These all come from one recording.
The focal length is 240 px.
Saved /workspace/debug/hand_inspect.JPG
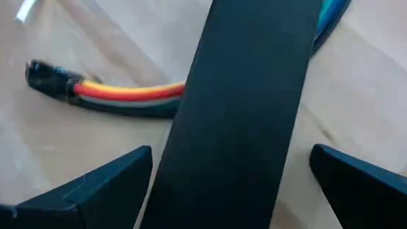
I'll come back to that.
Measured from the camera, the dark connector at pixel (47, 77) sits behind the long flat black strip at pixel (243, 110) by 4.0 cm.
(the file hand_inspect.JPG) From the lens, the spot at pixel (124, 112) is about 12.5 cm away.
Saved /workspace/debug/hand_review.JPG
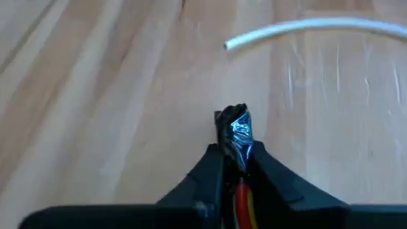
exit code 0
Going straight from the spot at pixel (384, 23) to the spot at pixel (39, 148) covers 19.6 cm.
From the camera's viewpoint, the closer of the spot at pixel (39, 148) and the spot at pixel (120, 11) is the spot at pixel (39, 148).
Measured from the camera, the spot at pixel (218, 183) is 6.9 cm away.
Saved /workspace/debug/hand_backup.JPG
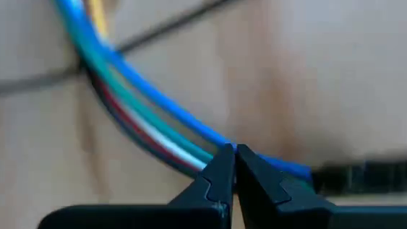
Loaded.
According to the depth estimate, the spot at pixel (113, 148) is 13.1 cm from the camera.
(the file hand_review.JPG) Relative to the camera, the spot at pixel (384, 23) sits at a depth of 12.2 cm.
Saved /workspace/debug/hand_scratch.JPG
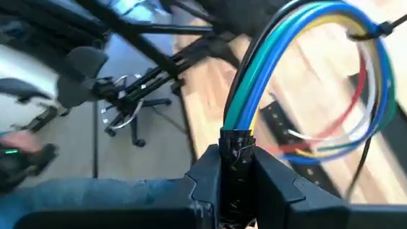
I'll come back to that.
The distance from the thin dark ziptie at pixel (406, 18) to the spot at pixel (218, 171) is 61.0 cm.
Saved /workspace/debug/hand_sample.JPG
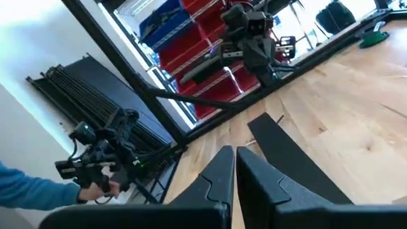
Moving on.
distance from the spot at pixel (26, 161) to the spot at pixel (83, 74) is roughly 117.3 cm
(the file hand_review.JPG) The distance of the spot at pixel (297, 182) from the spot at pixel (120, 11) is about 15.4 cm.
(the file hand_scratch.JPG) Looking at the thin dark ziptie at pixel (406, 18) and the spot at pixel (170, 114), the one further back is the spot at pixel (170, 114).
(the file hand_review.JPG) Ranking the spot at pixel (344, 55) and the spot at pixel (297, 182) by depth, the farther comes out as the spot at pixel (344, 55).
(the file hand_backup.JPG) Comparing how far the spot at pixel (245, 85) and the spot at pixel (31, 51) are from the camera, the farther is the spot at pixel (31, 51).
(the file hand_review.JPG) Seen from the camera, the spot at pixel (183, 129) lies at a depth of 11.5 cm.
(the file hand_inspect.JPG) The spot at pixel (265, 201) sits 9.0 cm from the camera.
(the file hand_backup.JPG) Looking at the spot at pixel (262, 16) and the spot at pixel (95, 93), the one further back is the spot at pixel (95, 93).
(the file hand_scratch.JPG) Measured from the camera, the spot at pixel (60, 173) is 238.3 cm away.
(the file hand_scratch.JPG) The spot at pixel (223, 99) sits 66.0 cm from the camera.
